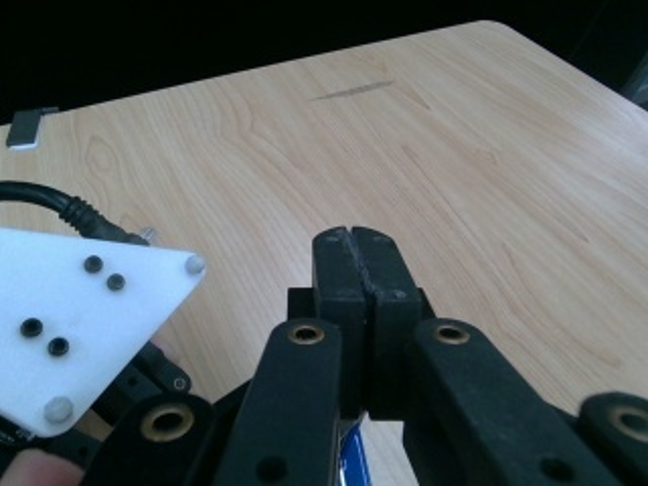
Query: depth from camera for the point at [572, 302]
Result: 11.0 inches.
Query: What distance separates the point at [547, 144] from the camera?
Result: 15.0 inches.
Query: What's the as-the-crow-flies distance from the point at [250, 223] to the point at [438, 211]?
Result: 5.4 inches.
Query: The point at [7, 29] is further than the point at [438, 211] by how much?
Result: 9.2 inches.
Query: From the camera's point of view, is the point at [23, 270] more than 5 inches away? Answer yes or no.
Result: No.
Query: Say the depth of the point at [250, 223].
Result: 12.0 inches.
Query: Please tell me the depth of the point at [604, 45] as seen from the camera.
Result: 45.1 inches.
